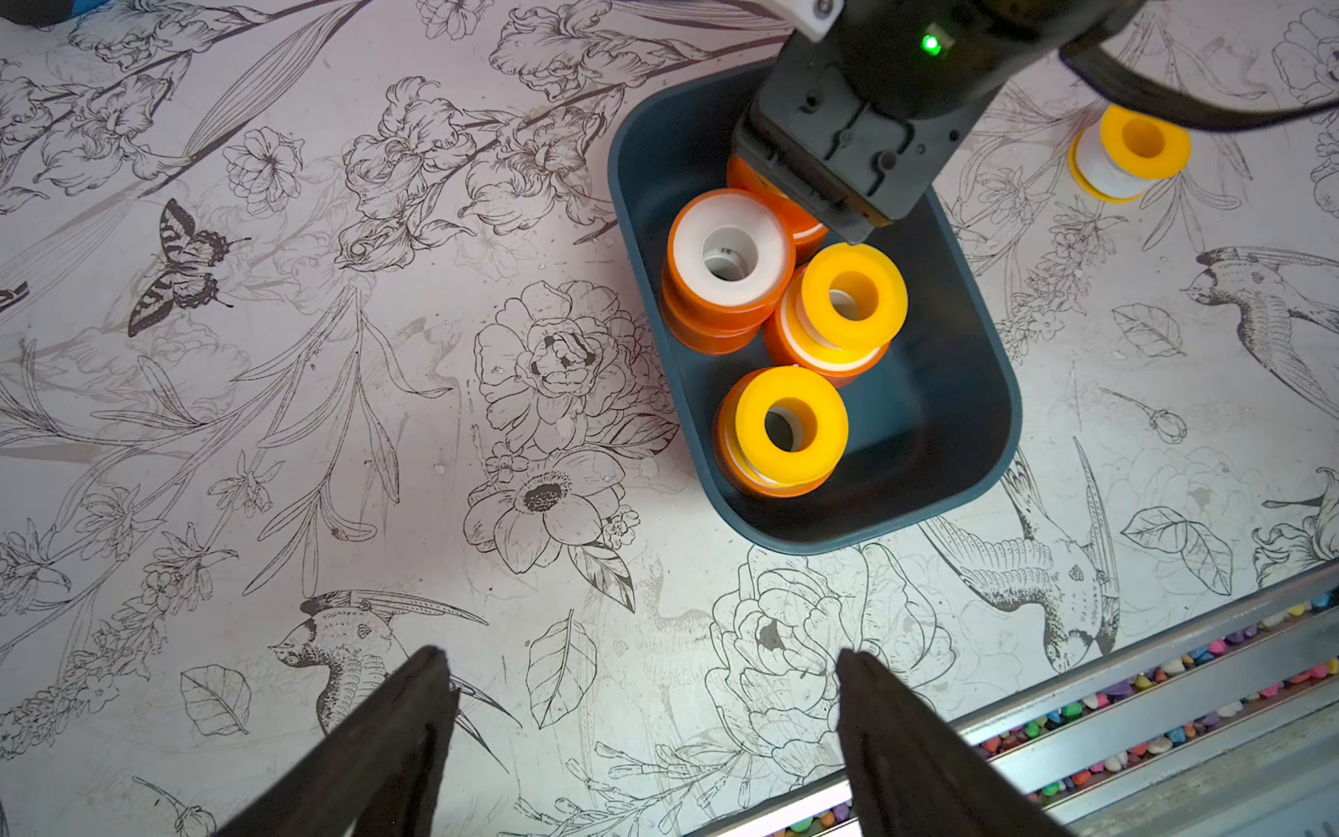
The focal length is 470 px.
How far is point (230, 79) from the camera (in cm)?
34.6
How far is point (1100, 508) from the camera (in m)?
0.28
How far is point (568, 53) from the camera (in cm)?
34.8
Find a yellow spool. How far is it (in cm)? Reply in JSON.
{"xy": [853, 289], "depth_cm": 26.6}
